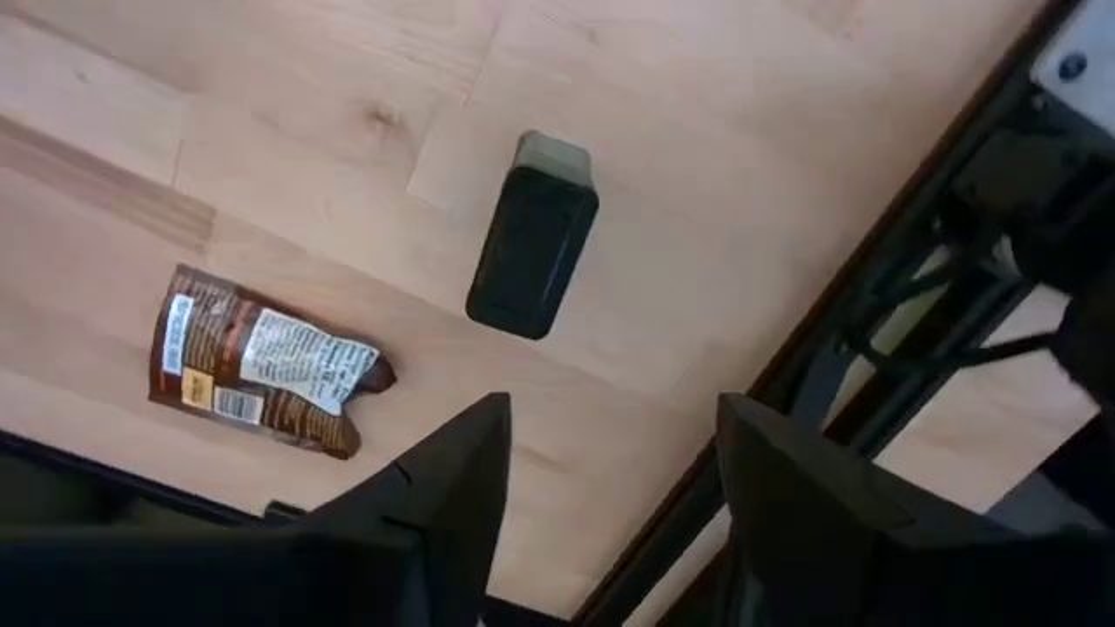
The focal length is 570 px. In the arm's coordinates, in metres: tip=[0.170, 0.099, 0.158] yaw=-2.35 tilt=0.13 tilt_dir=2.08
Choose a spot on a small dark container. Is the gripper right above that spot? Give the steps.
Small dark container: pixel (532, 235)
Going straight down, the gripper lands at: (598, 187)
Gap right in the picture ≈ -0.023 m
Gap up in the picture ≈ 0.005 m, after correcting for the viewing angle (in raw pixels, the point is below the landing spot)
Picture right, in the arm's axes = (cos(yaw), sin(yaw)) = (cos(-2.35), sin(-2.35)) = (-0.703, -0.711)
Picture up, in the arm's axes = (-sin(yaw), cos(yaw)) = (0.711, -0.703)
Move = gap right × picture right + gap up × picture up = -0.023 × (-0.703, -0.711) + 0.005 × (0.711, -0.703) = (0.020, 0.013) m
Goal = tip + move = (0.170, 0.099) + (0.020, 0.013) = (0.190, 0.112) m
Length of the move = √(0.020² + 0.013²) = 0.024 m
Lined up (within 0.02 m)? 0.024 ≥ 0.02, so no
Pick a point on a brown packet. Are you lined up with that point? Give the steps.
Brown packet: pixel (263, 373)
Going straight down, the gripper lands at: (598, 187)
Gap right in the picture ≈ -0.167 m
Gap up in the picture ≈ -0.089 m
Picture right, in the arm's axes = (cos(yaw), sin(yaw)) = (cos(-2.35), sin(-2.35)) = (-0.703, -0.711)
Picture up, in the arm's axes = (-sin(yaw), cos(yaw)) = (0.711, -0.703)
Move = gap right × picture right + gap up × picture up = -0.167 × (-0.703, -0.711) + (-0.089) × (0.711, -0.703) = (0.054, 0.181) m
Goal = tip + move = (0.170, 0.099) + (0.054, 0.181) = (0.224, 0.280) m
Length of the move = √(0.054² + 0.181²) = 0.189 m
Lined up (within 0.02 m)? 0.189 ≥ 0.02, so no
